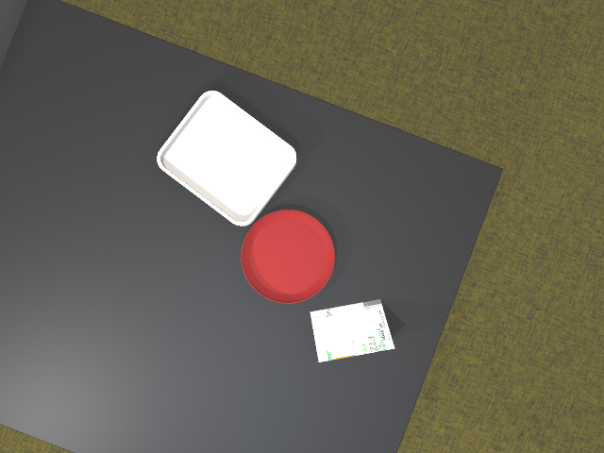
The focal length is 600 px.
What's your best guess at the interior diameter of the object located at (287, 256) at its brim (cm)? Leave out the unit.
16.0
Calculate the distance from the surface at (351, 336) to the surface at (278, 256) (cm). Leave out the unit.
18.7
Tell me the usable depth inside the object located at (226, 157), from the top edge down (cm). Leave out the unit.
2.4
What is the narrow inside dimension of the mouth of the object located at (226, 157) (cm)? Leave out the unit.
15.5
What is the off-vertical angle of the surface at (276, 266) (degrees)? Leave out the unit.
90
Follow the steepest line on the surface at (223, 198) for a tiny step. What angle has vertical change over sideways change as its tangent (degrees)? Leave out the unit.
0
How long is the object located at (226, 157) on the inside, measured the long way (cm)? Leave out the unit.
19.0
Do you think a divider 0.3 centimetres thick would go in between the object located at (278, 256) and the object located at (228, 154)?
yes
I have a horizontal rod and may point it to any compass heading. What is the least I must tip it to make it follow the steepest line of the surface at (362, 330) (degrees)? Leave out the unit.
47
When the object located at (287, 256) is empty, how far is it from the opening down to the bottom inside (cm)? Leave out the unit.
1.4
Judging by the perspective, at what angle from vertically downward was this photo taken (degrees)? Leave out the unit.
2
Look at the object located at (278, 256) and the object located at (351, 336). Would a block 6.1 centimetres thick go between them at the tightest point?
no
